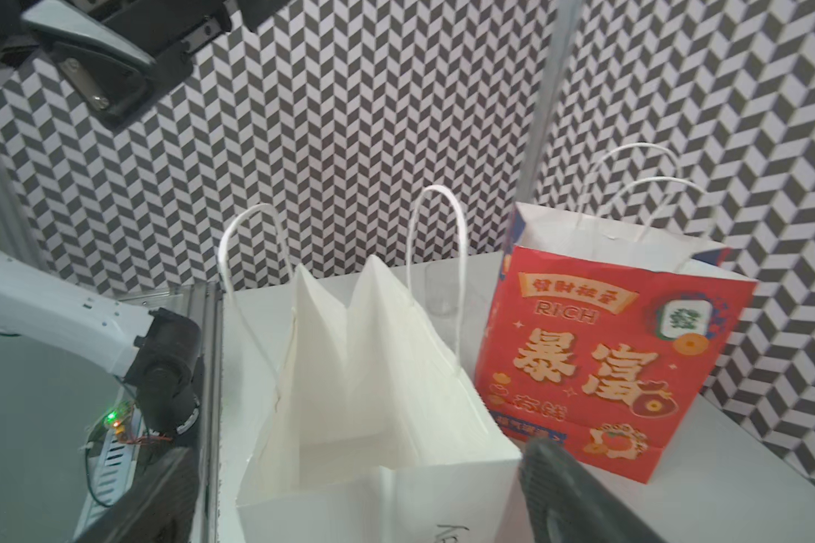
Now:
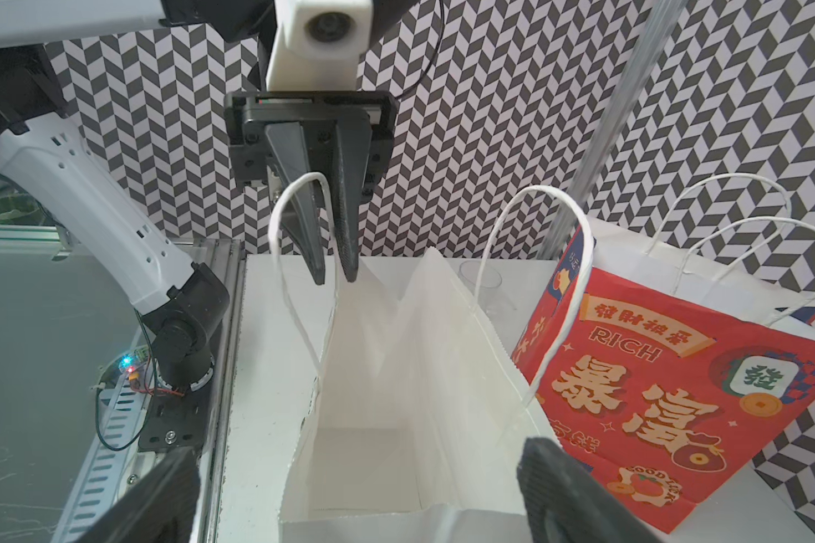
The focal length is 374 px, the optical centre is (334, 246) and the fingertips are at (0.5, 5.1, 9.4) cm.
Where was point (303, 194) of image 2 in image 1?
[252, 227]
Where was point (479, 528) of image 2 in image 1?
[420, 482]
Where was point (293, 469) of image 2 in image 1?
[254, 464]
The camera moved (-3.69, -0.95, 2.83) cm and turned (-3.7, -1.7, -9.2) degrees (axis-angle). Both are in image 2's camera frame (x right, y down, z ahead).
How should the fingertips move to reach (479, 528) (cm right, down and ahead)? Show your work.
Match in image 1: (420, 482)
Lens distortion: small
Without the rotation = (420, 482) rotated by (3.7, 1.7, 9.2) degrees = (392, 462)
Shift in x = 392 − 479 = -87 px
Pixels from centre = 392 − 334 = 58 px
Depth = (focal length × move right − pixels from centre × move ahead) ÷ shift = (374 × (-3.69) − 58 × 2.83) ÷ (-87) = (-1380.06 − 164.14) ÷ (-87) = -1544.2 ÷ (-87) = 17.7 cm
Right of the camera ≈ 6.8 cm
Down from the camera ≈ 12.5 cm
Offset = (right, down, depth) − fingertips = (6.8, 12.5, 17.7) − (0.5, 5.1, 9.4) = (6.3, 7.4, 8.3) cm
Between the fingers? no
